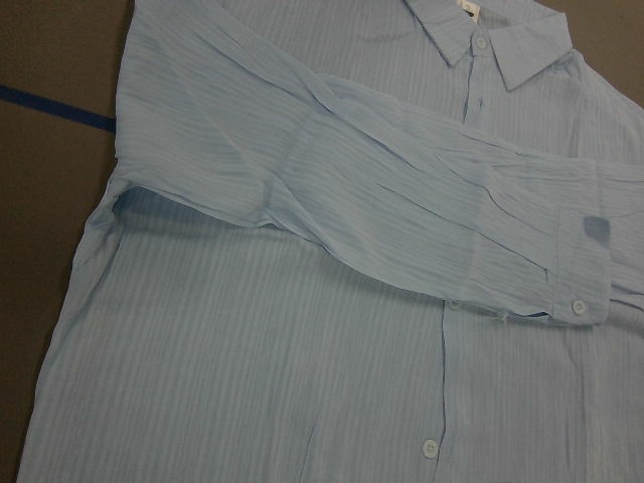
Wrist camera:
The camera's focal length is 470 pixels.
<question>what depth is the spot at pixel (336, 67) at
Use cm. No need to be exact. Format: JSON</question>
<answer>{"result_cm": 39}</answer>
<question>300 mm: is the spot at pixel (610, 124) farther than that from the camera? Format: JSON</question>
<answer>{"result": true}</answer>
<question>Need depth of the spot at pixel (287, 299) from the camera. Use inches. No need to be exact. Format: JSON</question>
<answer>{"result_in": 13}</answer>
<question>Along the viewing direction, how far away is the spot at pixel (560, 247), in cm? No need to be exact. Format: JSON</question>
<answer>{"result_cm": 42}</answer>
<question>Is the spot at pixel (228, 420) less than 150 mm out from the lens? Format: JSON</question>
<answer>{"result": false}</answer>
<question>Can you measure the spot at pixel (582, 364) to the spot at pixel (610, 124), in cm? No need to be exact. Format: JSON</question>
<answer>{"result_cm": 26}</answer>
